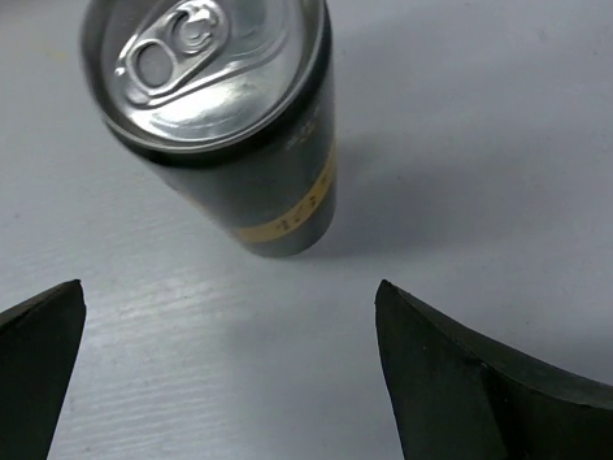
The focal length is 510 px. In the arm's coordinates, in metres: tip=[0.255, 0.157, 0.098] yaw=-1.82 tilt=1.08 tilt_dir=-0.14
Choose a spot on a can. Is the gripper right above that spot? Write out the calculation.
Can: at (207, 42)
Going straight down, the gripper lands at: (275, 313)
Gap right in the image ~ 0.008 m (measured in the arm's xy plane; from this camera angle, the point appears left of the landing spot)
Gap up in the image ~ 0.050 m
Image right, in the arm's axes = (cos(yaw), sin(yaw)) = (cos(-1.82), sin(-1.82)) = (-0.247, -0.969)
Image up, in the arm's axes = (-sin(yaw), cos(yaw)) = (0.969, -0.247)
Move = gap right * image right + gap up * image up = 0.008 * (-0.247, -0.969) + 0.050 * (0.969, -0.247) = (0.046, -0.020) m
New position = tip + move = (0.255, 0.157) + (0.046, -0.020) = (0.301, 0.137) m
Distance to move = sqrt(0.046**2 + (-0.020)**2) = 0.050 m
Lined up (within 0.02 m)? 0.050 >= 0.02, so no
